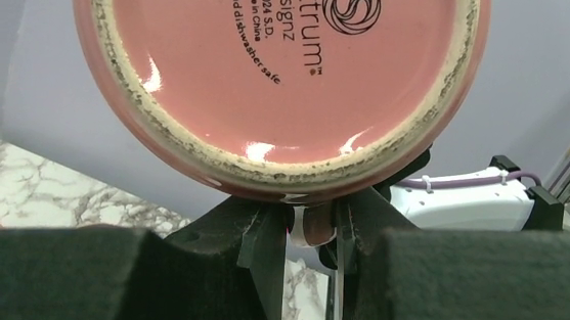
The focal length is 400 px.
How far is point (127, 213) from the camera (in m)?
0.746
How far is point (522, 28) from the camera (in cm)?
67.9
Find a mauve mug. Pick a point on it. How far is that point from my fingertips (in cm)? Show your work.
Where the fingertips would meet: at (312, 160), depth ≈ 14.9 cm
Mauve mug: at (282, 12), depth ≈ 9.6 cm
Ahead = object depth - fingertip depth = 9.6 - 14.9 = -5.3 cm
Right of the fingertips ≈ -0.5 cm
Down from the fingertips ≈ -4.2 cm
Total distance = √(ahead² + right² + down²) = √((-5.3)² + (-0.5)² + (-4.2)²) = 6.8 cm
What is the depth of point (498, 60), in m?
0.701
